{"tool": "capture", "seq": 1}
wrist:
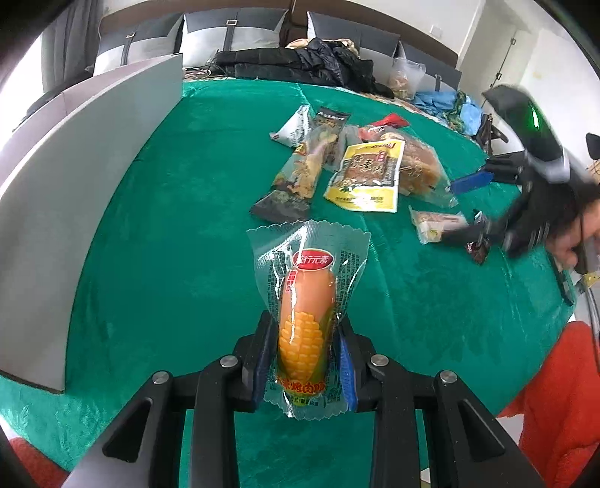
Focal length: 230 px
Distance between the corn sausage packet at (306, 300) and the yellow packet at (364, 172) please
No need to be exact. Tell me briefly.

Roughly 0.16m.

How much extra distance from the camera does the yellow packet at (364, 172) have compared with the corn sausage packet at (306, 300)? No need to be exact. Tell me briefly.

0.11m, approximately.

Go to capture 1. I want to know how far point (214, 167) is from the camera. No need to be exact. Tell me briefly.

Depth: 0.23m.

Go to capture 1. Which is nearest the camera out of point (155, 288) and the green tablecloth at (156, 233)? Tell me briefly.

Point (155, 288) sits closer.

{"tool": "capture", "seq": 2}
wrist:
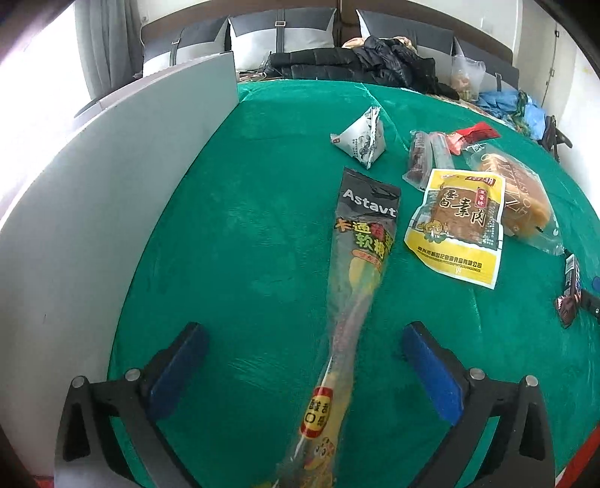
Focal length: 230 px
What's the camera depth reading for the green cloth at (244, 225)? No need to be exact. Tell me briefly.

Depth: 0.16m.

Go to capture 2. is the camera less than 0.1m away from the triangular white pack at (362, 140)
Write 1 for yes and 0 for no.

0

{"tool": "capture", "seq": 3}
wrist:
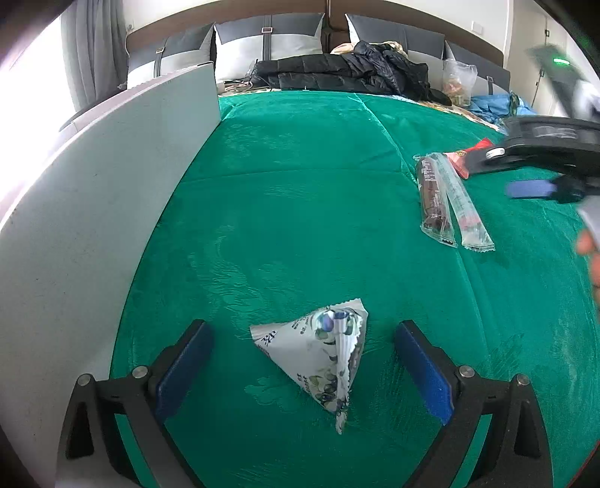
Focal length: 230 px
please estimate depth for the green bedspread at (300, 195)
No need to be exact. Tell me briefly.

Estimated at 0.18m.

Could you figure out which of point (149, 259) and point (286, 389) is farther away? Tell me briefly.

Point (149, 259) is the more distant one.

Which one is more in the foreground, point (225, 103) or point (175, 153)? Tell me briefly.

Going with point (175, 153).

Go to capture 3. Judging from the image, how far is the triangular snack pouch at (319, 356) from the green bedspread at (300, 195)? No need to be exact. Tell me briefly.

About 0.13m, straight-line.

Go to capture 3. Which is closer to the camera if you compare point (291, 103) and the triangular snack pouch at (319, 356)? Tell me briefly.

Pretty sure it's the triangular snack pouch at (319, 356).

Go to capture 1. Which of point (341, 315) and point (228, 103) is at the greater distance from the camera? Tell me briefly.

I think point (228, 103).

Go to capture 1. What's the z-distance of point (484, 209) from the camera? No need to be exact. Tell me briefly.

I'd estimate 0.32m.

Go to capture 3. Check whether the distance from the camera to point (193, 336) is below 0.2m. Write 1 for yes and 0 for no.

1

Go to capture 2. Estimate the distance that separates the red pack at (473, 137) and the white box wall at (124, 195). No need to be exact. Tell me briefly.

Best guess: 0.41m.

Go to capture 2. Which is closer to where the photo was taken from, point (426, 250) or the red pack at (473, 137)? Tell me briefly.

Closer: point (426, 250)

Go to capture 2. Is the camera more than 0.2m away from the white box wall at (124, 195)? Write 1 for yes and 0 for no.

0

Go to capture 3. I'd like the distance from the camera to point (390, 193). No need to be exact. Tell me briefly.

Point (390, 193) sits about 0.19m away.

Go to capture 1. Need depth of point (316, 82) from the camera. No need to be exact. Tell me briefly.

Depth: 0.80m.

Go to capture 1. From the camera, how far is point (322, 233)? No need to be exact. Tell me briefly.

Maybe 0.11m.

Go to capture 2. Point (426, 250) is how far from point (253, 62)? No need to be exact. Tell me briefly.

Roughly 1.25m in a straight line.

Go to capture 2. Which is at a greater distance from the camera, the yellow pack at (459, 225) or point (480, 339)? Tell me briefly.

The yellow pack at (459, 225) lies farther out.

